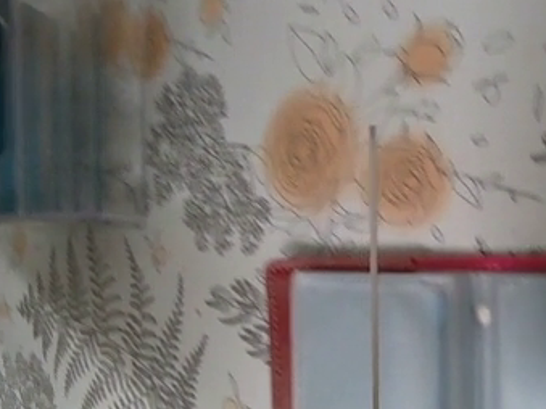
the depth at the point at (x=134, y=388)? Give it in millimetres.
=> 290 mm
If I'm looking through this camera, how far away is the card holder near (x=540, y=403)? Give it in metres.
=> 0.158 m
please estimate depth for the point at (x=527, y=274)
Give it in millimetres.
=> 163 mm
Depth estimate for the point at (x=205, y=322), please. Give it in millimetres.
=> 257 mm
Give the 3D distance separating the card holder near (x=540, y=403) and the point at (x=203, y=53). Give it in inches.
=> 7.2 in
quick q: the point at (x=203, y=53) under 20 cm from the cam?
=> no
